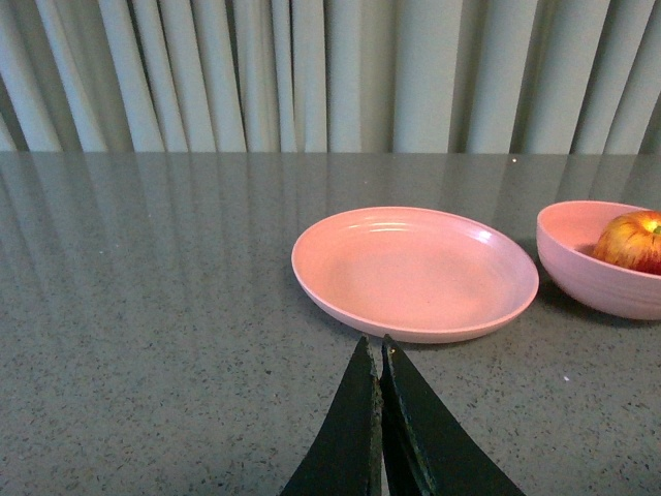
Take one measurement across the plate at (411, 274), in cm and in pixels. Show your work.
True span: about 18.0 cm
Edges: (292, 259), (536, 290)
Span in the image = sqrt((536 - 292)^2 + (290 - 259)^2) = 246 px
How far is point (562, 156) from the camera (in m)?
0.712
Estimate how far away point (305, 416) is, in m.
0.226
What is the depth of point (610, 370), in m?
0.260
